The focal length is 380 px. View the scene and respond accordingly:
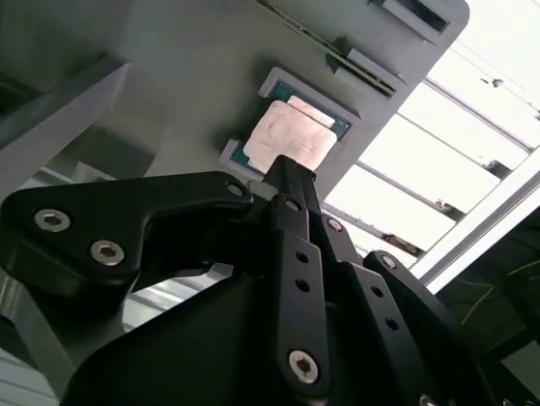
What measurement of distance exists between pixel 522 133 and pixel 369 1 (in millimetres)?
128

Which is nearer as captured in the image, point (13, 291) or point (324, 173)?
point (13, 291)

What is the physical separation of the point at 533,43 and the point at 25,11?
27.0cm

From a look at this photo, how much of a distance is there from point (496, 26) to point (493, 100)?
0.04m

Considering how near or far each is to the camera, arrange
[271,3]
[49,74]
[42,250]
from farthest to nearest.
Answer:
[49,74], [271,3], [42,250]

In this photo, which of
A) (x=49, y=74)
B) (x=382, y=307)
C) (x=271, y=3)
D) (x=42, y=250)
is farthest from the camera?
(x=49, y=74)

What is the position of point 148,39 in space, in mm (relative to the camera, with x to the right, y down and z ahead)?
(-65, -87, 200)

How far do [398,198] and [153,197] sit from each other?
0.20m

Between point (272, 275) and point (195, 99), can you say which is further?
point (195, 99)

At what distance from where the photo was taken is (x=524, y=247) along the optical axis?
4.149ft

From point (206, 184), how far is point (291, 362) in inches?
2.41

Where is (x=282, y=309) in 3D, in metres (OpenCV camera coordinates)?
(0.002, 0.021, 0.075)

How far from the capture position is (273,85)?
0.661 ft

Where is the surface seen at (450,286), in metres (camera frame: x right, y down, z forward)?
(0.656, 0.303, 1.398)

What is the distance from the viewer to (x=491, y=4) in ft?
0.64

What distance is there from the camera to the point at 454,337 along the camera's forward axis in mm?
99

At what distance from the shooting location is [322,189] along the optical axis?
25.0 centimetres

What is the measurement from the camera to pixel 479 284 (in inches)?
54.28

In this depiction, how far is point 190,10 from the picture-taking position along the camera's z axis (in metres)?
0.19

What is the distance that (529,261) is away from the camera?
130.8 cm

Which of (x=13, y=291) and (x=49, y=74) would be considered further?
(x=49, y=74)

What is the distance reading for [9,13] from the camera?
19.4 cm
